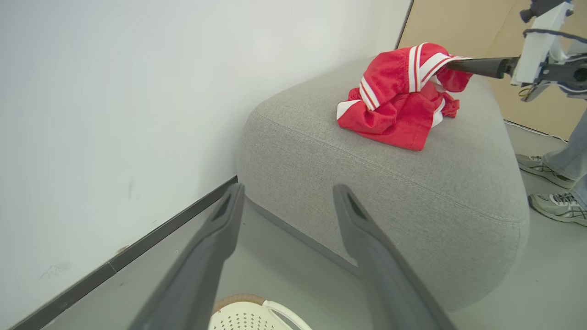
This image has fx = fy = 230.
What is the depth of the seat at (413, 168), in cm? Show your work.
Physical size ≈ 48.1 cm
Endpoints: (272, 97), (528, 226)
Size in pixels = √((528 - 272)² + (226 - 97)²) = 287 px
Depth = focal length × physical size / size in pixels = 230 × 48.1 / 287 = 38.5 cm
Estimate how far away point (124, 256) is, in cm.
48.4
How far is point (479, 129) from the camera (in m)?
0.432
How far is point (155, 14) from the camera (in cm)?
33.1
